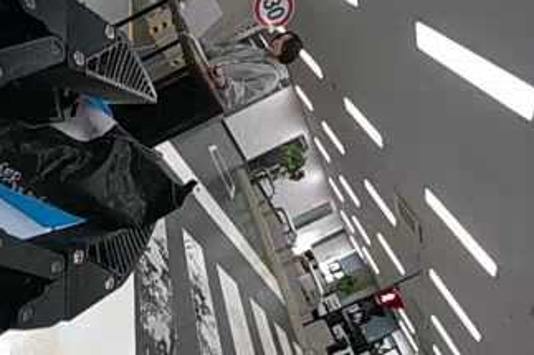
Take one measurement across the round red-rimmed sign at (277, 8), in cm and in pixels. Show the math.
Physical size ≈ 48.7 cm
Edges: (253, 8), (293, 8)
Apparent size = 293 − 253 = 40 px
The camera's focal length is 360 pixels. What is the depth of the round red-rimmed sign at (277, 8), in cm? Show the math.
Depth = focal length × physical size / apparent size = 360 × 48.7 / 40 = 438.3 cm
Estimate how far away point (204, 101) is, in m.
2.030
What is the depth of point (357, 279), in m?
8.721
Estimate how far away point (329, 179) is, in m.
8.980
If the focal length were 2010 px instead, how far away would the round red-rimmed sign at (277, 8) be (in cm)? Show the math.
Depth = focal length × physical size / apparent size = 2010 × 48.7 / 40 = 2447.2 cm
